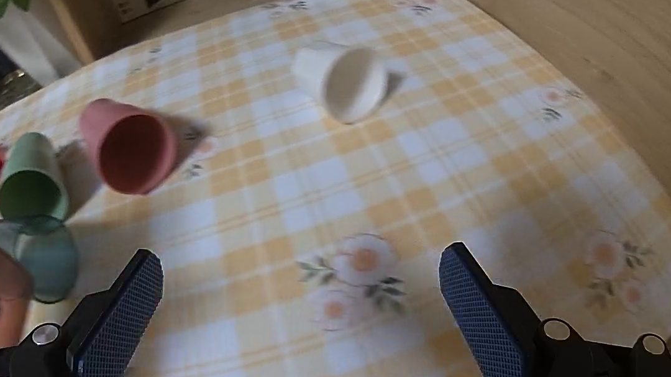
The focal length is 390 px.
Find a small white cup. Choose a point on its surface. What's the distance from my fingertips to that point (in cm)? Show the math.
Where the fingertips would meet: at (300, 260), depth ≈ 12.9 cm
Small white cup: at (346, 78), depth ≈ 31.5 cm
Forward = object depth − fingertip depth = 31.5 − 12.9 = 18.6 cm
Right of the fingertips ≈ 4.0 cm
Down from the fingertips ≈ -9.9 cm
Straight-line distance = √(forward² + right² + down²) = √(18.6² + 4.0² + (-9.9)²) = 21.4 cm
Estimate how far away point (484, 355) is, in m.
0.076
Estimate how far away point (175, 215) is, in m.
0.292
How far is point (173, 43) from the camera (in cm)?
51.1
